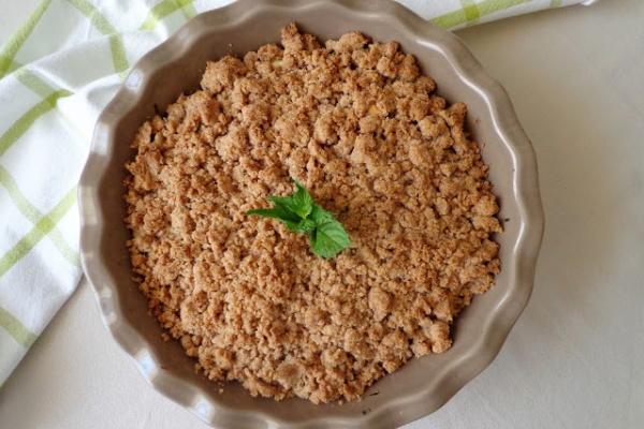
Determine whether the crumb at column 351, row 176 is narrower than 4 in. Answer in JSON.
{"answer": false}
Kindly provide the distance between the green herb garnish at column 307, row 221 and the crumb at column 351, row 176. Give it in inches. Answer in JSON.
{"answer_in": 1.9}
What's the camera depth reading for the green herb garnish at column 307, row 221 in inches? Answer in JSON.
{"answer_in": 21.1}
